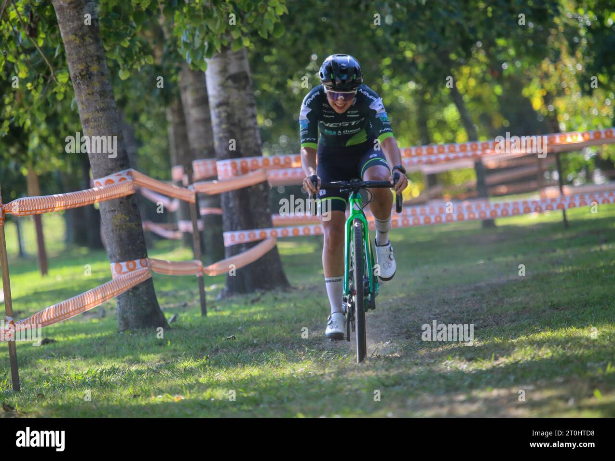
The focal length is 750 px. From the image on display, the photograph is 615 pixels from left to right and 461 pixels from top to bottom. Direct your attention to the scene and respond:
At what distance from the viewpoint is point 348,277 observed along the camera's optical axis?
604cm

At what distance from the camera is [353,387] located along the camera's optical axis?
4985 millimetres

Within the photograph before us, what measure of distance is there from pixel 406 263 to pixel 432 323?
6.25 m

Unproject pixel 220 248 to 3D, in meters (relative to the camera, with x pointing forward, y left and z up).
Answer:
(13.36, 1.55, -0.32)

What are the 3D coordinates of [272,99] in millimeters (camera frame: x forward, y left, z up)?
(20841, 976, 3644)

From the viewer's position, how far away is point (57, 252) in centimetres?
3306

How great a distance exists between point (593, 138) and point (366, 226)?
8.13 m

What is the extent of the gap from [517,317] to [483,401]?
2784 millimetres

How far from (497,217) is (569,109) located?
16.6 meters

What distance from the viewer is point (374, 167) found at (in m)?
6.33

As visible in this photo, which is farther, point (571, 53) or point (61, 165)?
point (61, 165)

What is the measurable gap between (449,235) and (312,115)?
13449 mm

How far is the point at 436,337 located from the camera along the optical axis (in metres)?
6.48

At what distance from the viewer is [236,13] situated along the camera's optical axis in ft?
28.5

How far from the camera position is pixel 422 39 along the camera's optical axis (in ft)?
43.0

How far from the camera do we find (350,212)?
238 inches

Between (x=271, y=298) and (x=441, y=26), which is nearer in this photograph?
(x=271, y=298)

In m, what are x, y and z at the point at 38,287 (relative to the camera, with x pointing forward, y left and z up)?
(16.08, 5.76, -1.21)

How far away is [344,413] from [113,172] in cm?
451

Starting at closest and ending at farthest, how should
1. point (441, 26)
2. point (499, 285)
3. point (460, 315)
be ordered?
point (460, 315) < point (499, 285) < point (441, 26)

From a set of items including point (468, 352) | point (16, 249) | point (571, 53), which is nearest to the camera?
point (468, 352)

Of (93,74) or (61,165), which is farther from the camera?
(61,165)
